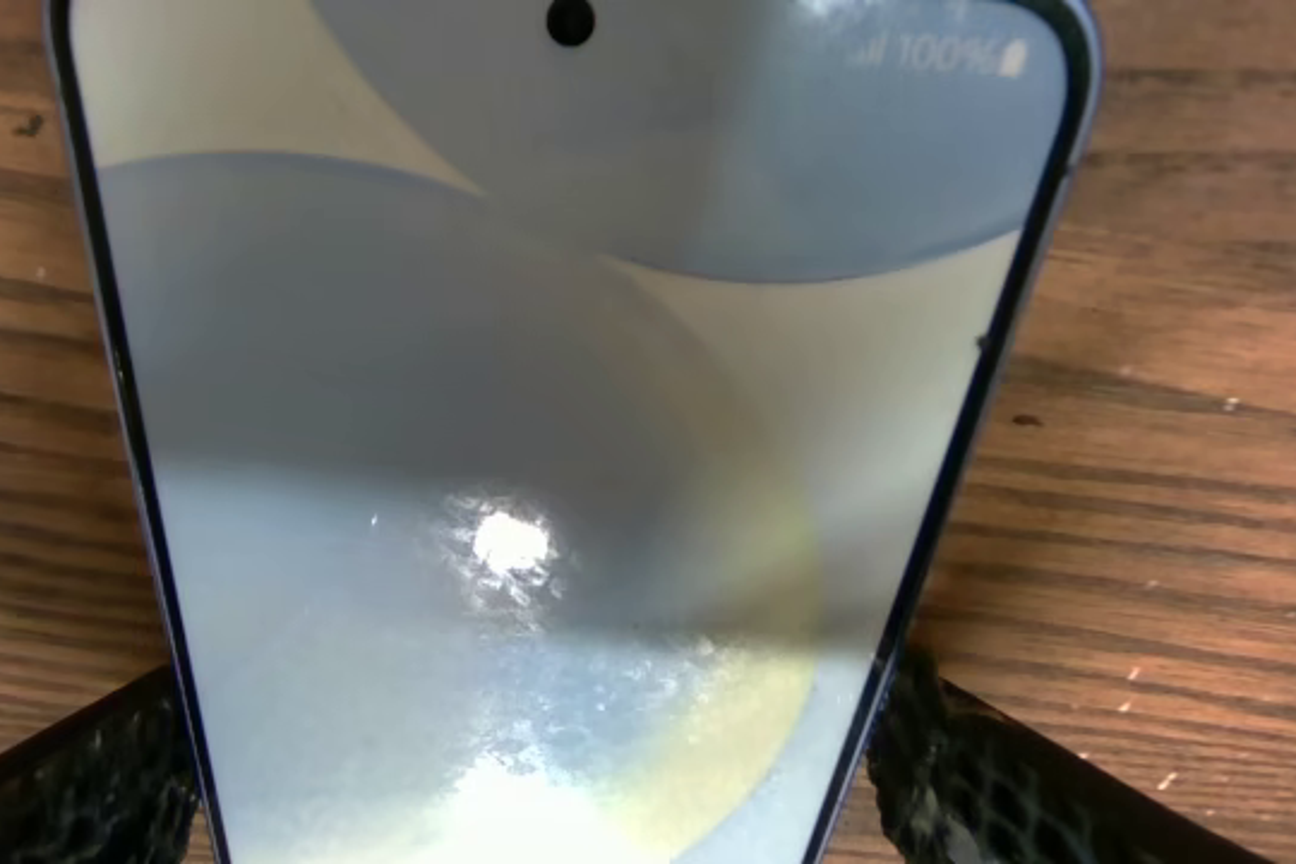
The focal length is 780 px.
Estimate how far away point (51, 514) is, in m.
0.084
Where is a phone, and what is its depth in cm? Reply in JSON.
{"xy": [567, 265], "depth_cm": 6.8}
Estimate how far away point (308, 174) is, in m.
0.065
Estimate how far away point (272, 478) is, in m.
0.078
